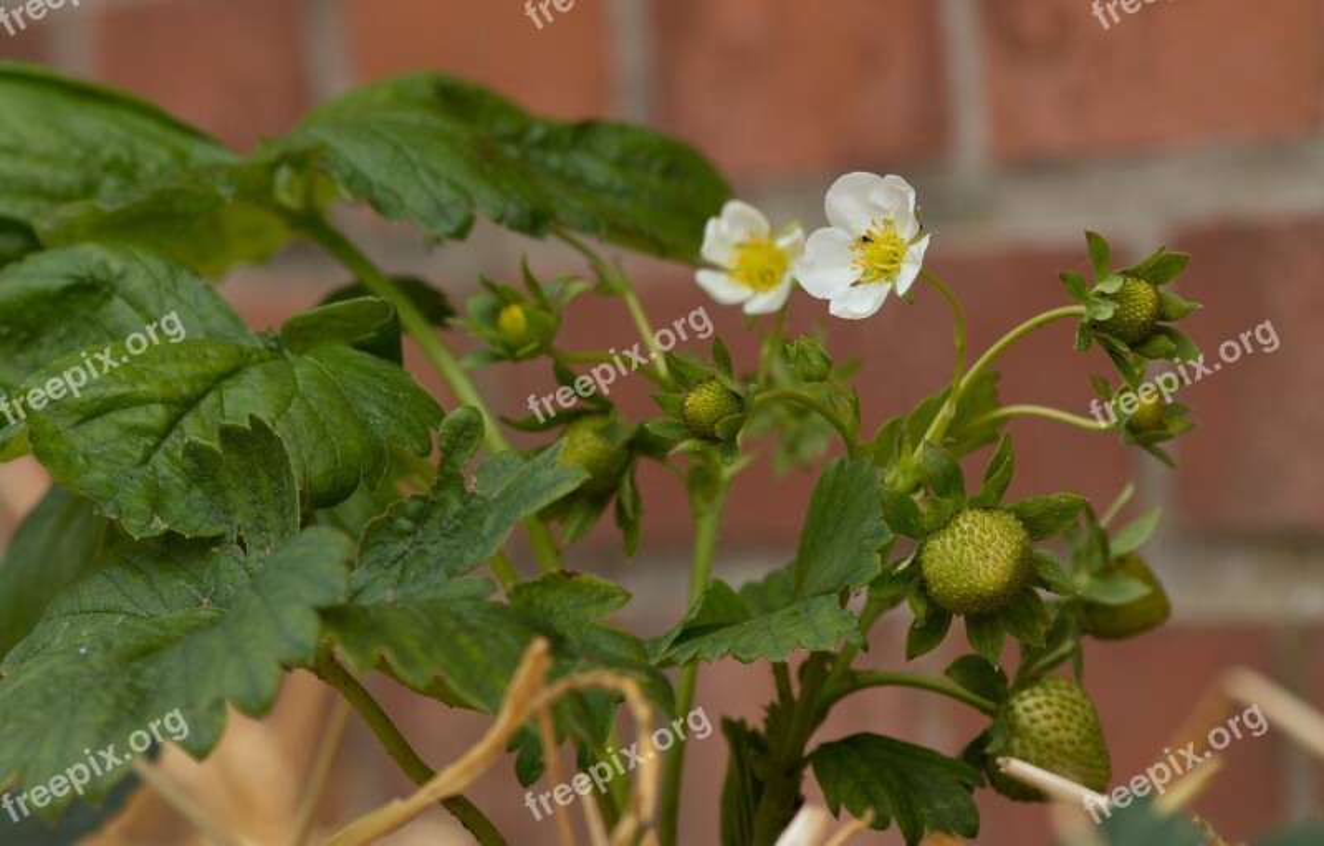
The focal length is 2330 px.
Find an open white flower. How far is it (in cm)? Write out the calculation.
Location: (864, 245)
Edge pixels: (833, 313), (896, 176)
Size in pixels = sqrt((896 - 833)^2 + (313 - 176)^2) = 151 px
Real size ≈ 2.4 cm
Depth = focal length * real size / size in pixels = 2330 * 2.4 / 151 = 37.0 cm
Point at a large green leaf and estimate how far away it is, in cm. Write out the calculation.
Location: (508, 166)
Edge pixels: (280, 139), (720, 206)
Size in pixels = sqrt((720 - 280)^2 + (206 - 139)^2) = 445 px
Real size ≈ 8.3 cm
Depth = focal length * real size / size in pixels = 2330 * 8.3 / 445 = 43.5 cm
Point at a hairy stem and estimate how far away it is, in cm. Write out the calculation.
Location: (432, 356)
Edge pixels: (316, 217), (558, 568)
Size in pixels = sqrt((558 - 316)^2 + (568 - 217)^2) = 426 px
Real size ≈ 7.7 cm
Depth = focal length * real size / size in pixels = 2330 * 7.7 / 426 = 42.1 cm
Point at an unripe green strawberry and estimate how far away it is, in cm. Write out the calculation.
Location: (1053, 739)
Edge pixels: (1005, 795), (1088, 696)
Size in pixels = sqrt((1088 - 1005)^2 + (795 - 696)^2) = 129 px
Real size ≈ 2.0 cm
Depth = focal length * real size / size in pixels = 2330 * 2.0 / 129 = 36.1 cm
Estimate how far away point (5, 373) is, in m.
0.377
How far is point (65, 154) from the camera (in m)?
0.435
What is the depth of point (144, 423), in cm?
35.2
